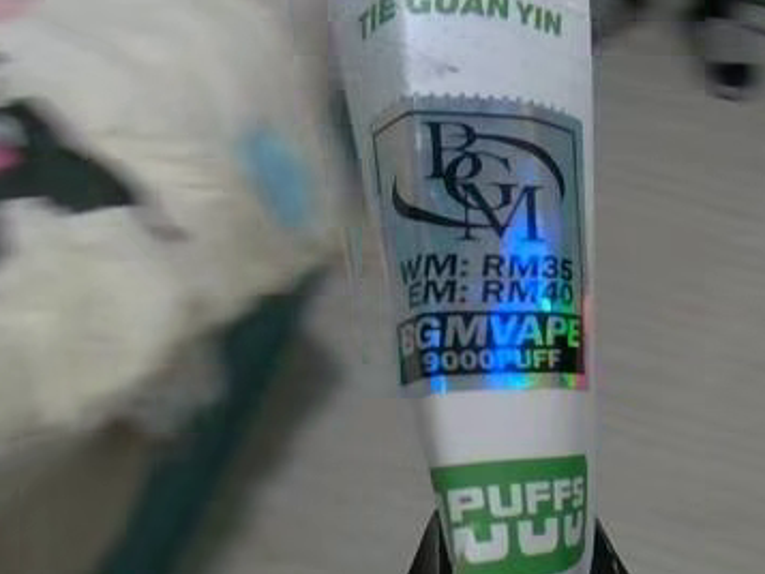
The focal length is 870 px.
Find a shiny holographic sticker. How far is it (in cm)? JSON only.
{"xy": [481, 183], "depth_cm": 7.2}
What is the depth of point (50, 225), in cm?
50.3
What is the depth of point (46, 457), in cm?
46.0
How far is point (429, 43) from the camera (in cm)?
7.3
